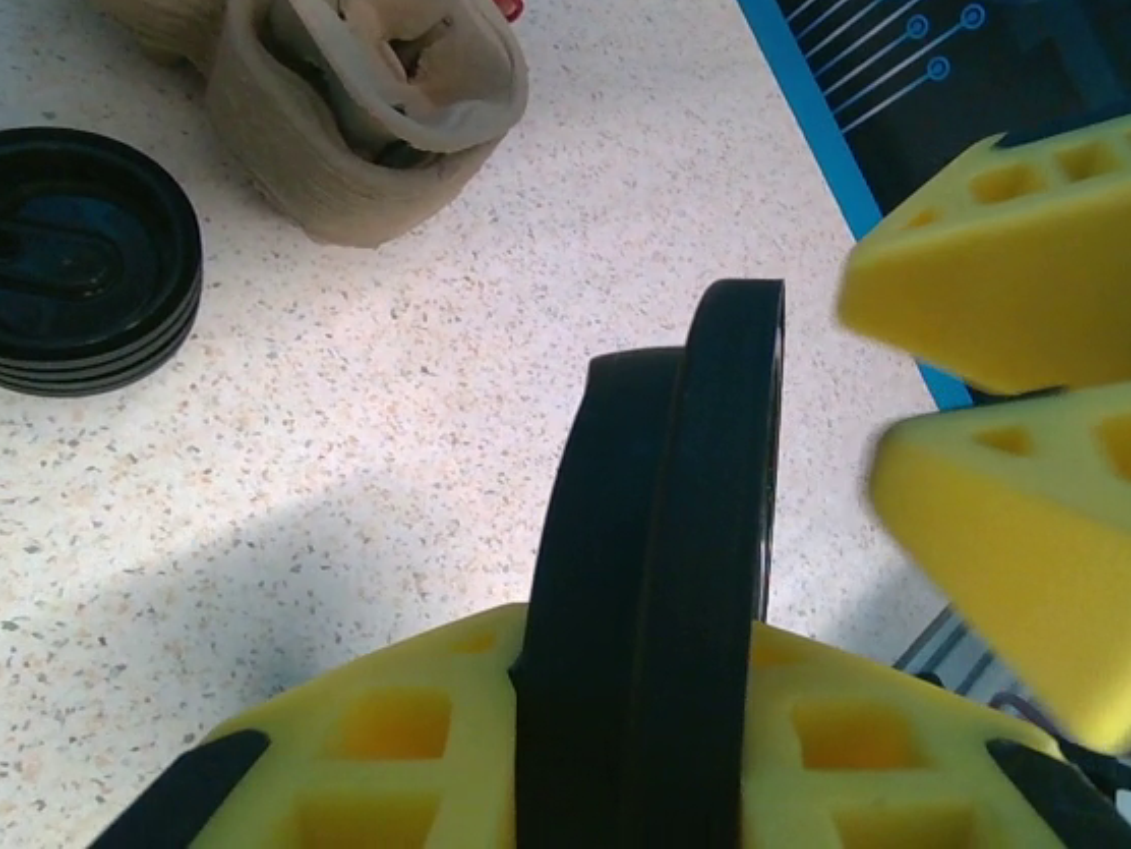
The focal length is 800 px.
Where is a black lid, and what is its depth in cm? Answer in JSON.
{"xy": [82, 249], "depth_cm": 28.9}
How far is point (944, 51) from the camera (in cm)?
60.9
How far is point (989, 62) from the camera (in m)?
0.587
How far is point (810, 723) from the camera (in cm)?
6.7
